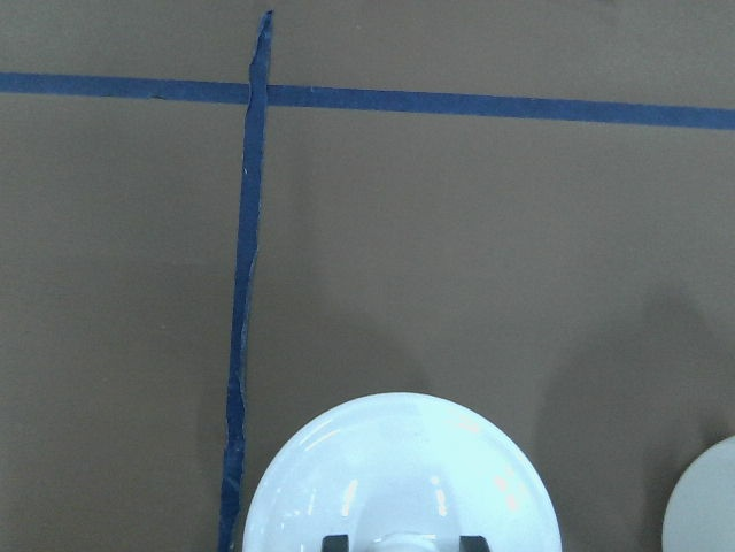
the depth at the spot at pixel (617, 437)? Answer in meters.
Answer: 0.239 meters
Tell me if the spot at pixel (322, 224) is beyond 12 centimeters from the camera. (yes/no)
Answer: Yes
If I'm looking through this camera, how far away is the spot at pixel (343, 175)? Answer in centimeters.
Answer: 24.6 centimeters
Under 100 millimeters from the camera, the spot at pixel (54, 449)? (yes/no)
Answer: No
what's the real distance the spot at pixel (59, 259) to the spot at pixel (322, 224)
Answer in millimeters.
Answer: 123 millimeters
